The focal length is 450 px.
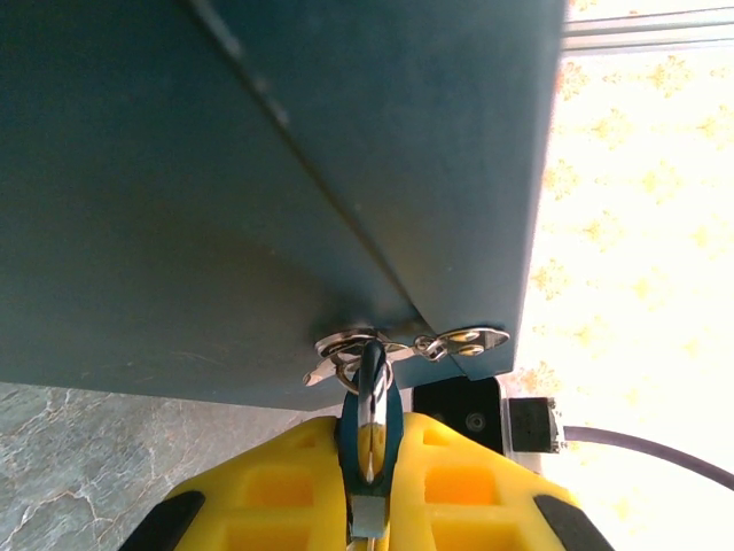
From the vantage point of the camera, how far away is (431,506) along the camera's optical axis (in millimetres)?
60

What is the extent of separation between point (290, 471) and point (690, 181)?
0.688 meters

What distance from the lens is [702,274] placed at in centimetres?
56.6

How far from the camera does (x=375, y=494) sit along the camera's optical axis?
68 mm

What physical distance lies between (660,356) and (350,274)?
2.122 feet

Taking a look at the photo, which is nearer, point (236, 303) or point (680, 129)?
point (236, 303)

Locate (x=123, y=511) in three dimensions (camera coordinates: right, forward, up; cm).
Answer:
(-7.9, 14.8, -7.8)

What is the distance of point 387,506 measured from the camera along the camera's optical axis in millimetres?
60

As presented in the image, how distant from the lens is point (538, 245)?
0.632 m

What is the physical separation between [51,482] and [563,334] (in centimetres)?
60.7

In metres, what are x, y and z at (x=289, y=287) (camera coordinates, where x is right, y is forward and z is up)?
(-0.010, 0.066, -0.002)

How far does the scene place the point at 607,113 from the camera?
61.7 centimetres

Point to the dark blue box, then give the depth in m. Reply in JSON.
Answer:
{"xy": [288, 172], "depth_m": 0.043}

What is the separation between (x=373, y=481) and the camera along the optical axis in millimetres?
69

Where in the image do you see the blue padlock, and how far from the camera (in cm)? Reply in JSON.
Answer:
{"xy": [369, 406], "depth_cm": 7.1}

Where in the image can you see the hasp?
[400, 352]

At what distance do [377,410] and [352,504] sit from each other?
0.015m

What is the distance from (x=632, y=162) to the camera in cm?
60.2

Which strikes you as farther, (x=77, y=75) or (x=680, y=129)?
(x=680, y=129)

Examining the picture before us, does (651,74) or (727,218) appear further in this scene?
(651,74)
